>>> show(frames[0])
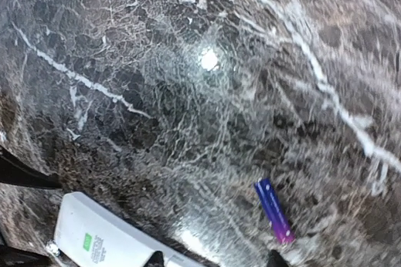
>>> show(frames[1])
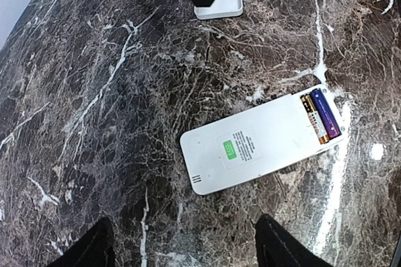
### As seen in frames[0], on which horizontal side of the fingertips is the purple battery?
right

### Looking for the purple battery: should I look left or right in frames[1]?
right

